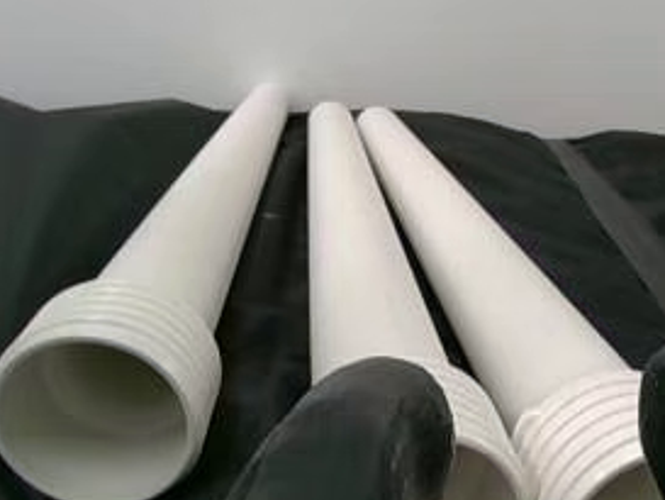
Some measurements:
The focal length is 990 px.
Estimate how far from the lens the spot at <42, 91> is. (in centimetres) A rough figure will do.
61 cm
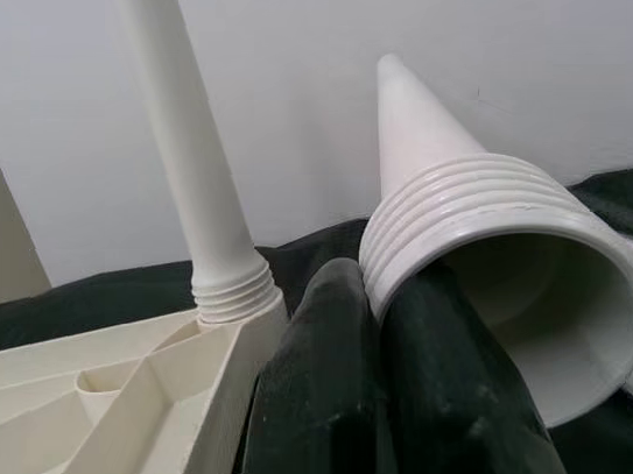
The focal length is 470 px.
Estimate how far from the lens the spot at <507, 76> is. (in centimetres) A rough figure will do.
46 cm
